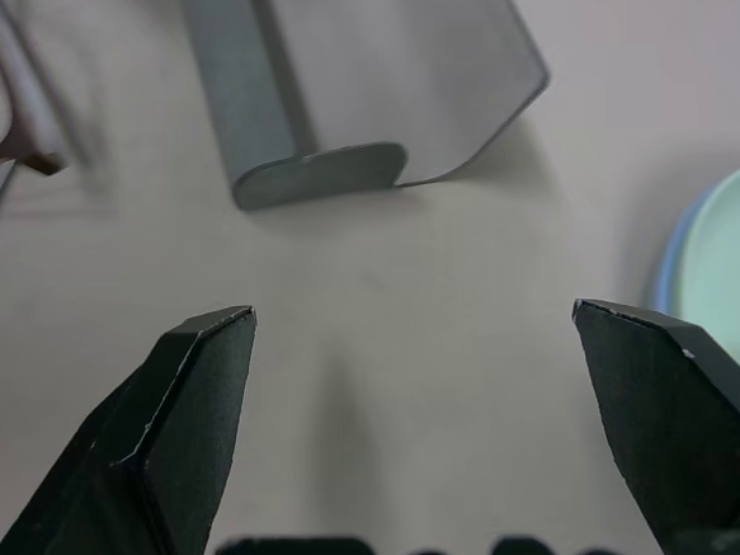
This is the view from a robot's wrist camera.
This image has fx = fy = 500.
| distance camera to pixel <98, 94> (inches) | 6.3 |
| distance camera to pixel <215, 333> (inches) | 3.2 |
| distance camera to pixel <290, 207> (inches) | 6.6 |
